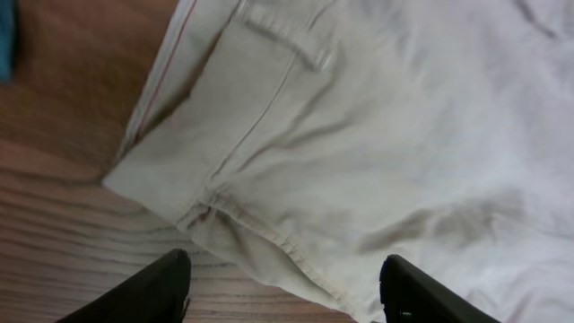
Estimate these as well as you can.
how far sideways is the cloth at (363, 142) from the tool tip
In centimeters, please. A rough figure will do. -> 5 centimeters to the right
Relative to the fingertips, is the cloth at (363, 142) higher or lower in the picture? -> Higher
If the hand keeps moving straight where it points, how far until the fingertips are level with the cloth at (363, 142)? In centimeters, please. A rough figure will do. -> About 11 centimeters
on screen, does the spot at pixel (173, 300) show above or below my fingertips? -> Below
